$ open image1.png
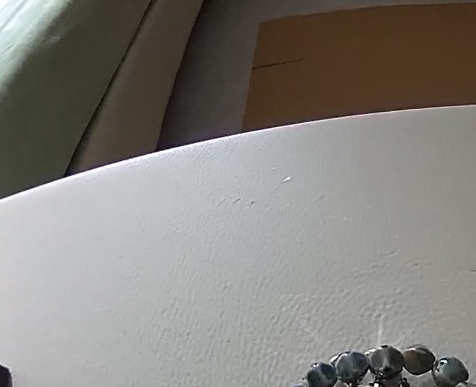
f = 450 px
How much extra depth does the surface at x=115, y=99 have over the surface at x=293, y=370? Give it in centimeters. Estimated 53.1 cm.
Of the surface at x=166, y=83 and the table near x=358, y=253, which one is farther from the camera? The farther one is the surface at x=166, y=83.
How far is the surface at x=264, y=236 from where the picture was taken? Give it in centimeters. Somewhere near 16.6 cm.
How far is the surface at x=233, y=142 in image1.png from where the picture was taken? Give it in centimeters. Around 20.5 cm.
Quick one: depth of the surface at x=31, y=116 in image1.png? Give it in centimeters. 46.4 cm from the camera.
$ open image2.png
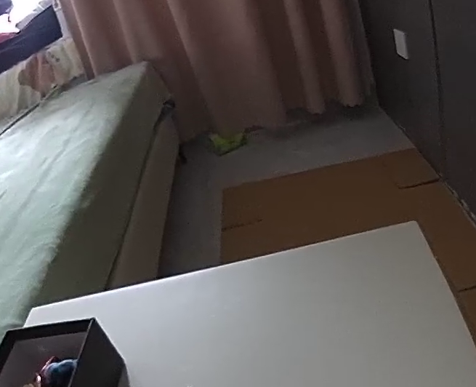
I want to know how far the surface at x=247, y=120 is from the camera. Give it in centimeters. Maybe 177.6 cm.
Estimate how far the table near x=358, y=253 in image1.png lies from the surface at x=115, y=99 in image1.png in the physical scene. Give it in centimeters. Around 58.9 cm, point to point.
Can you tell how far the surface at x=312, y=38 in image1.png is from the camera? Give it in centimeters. Estimated at 107.6 cm.
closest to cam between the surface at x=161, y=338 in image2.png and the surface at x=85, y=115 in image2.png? The surface at x=161, y=338 in image2.png is nearer.
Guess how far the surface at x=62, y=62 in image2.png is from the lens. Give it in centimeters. I'd estimate 172.5 cm.
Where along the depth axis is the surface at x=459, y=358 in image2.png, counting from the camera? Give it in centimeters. 27.3 cm.
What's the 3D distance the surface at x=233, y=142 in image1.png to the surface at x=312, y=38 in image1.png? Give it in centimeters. ~96.2 cm
